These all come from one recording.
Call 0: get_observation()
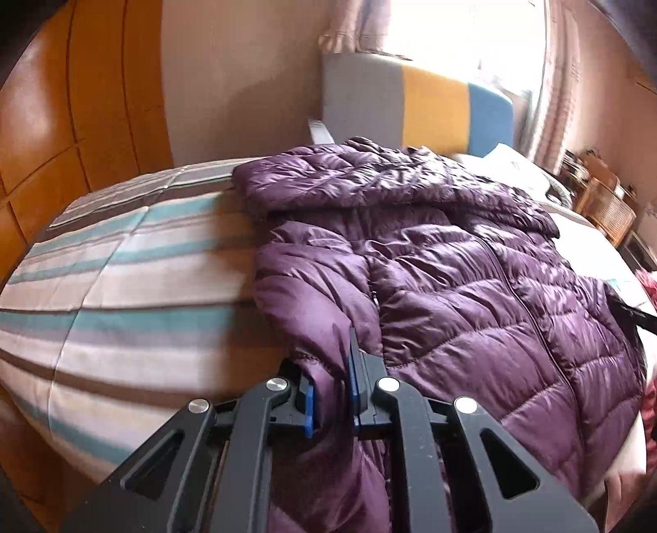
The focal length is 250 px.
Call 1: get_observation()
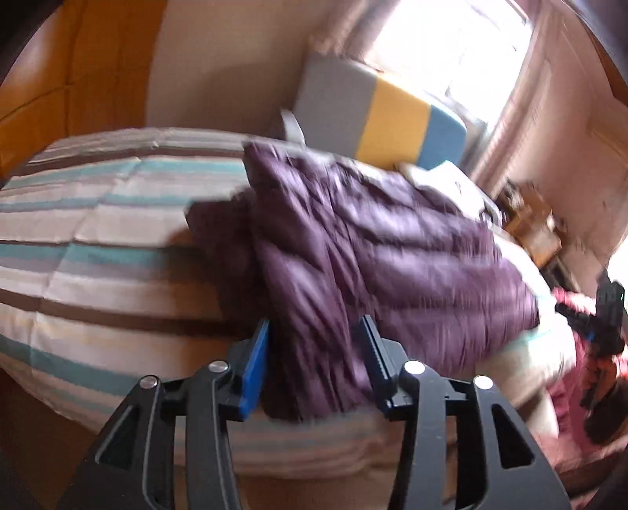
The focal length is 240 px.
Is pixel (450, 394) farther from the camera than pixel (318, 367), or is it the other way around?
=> pixel (318, 367)
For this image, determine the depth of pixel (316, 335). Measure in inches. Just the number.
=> 4.9
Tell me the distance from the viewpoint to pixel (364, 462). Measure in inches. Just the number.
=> 4.4
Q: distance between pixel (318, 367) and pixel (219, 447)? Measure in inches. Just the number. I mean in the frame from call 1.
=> 3.2
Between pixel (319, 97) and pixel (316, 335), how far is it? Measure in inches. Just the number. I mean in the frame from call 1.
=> 46.1
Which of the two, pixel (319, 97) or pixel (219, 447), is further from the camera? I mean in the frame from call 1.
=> pixel (319, 97)
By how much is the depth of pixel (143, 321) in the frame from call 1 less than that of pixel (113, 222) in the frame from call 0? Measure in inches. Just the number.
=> 6.3
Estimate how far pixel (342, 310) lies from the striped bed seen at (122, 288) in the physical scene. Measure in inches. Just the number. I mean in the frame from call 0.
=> 9.0
